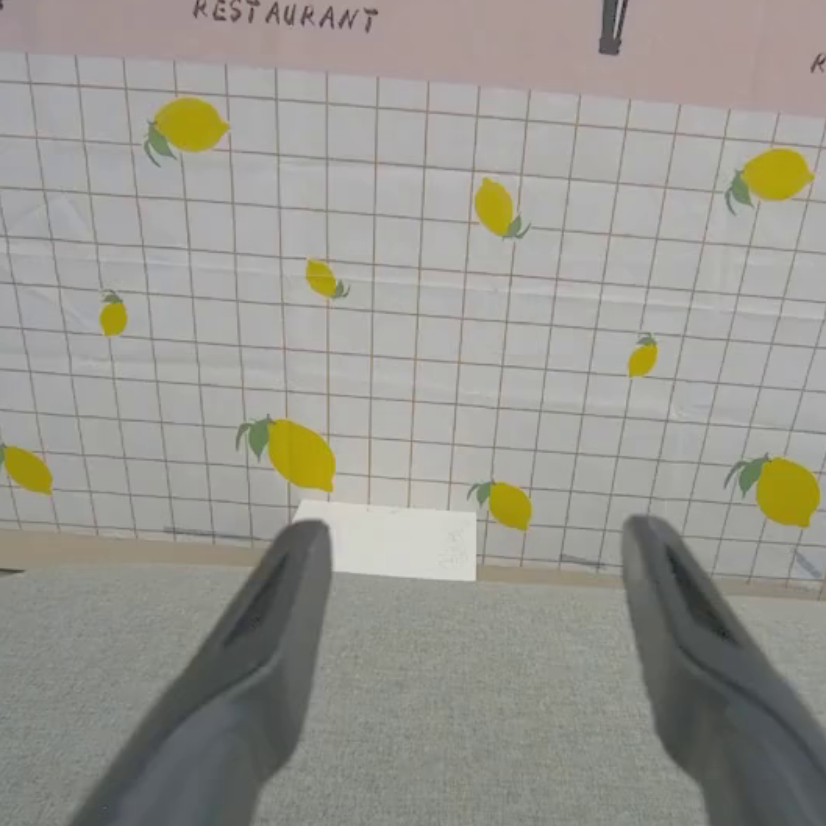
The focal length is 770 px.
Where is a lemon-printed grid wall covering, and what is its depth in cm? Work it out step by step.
Position in the image: (480, 280)
Endpoints: (318, 495), (351, 76)
Apparent span = sqrt((351 - 318)**2 + (495 - 76)**2) = 420 px
Actual span ~ 46.5 cm
Distance = focal length * actual span / apparent span = 770 * 46.5 / 420 = 85.2 cm
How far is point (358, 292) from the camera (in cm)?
84.1
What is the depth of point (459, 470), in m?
0.94
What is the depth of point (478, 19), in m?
0.72
